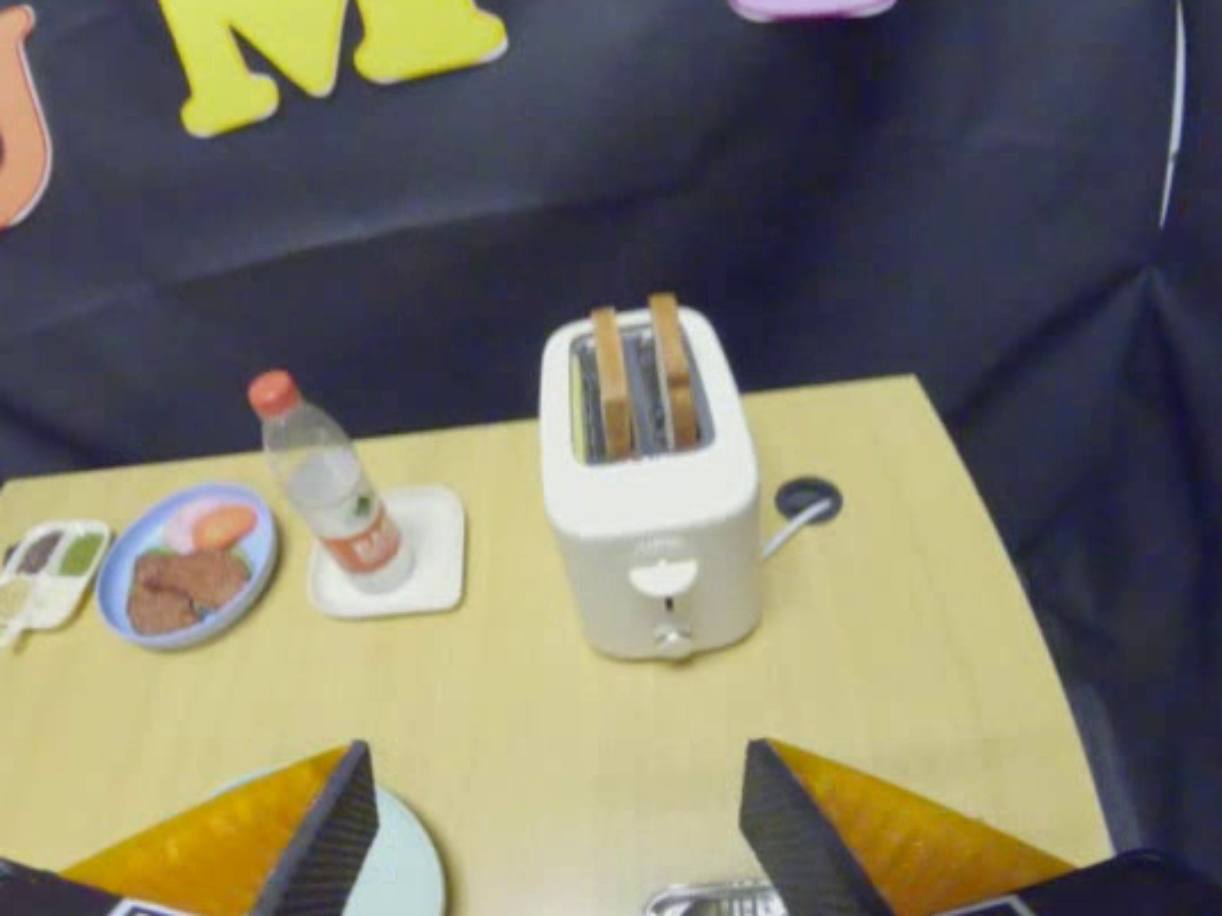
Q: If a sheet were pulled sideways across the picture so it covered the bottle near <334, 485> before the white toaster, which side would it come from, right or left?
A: left
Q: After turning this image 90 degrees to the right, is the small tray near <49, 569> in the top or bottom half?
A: top
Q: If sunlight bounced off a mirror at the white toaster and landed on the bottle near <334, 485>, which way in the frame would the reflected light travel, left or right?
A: left
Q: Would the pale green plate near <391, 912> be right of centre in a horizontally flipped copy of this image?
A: yes
